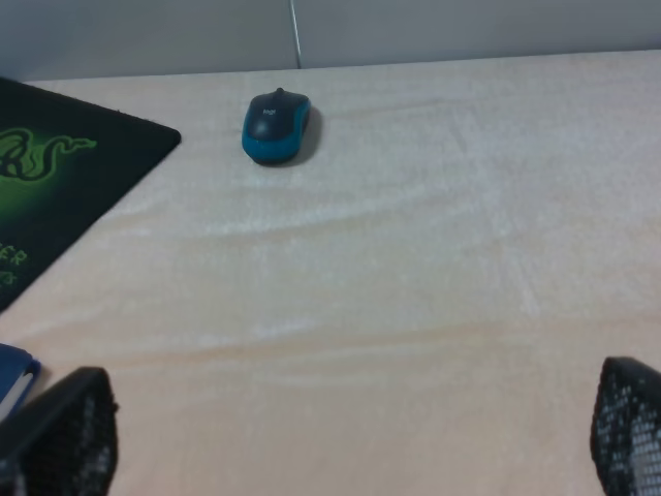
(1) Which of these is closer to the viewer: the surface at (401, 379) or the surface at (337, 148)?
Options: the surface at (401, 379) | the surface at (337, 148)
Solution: the surface at (401, 379)
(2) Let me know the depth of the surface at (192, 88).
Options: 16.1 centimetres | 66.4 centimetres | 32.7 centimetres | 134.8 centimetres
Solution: 66.4 centimetres
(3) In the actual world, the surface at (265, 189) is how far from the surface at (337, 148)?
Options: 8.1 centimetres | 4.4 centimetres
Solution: 8.1 centimetres
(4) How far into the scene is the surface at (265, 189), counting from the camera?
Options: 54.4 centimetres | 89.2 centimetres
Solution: 54.4 centimetres
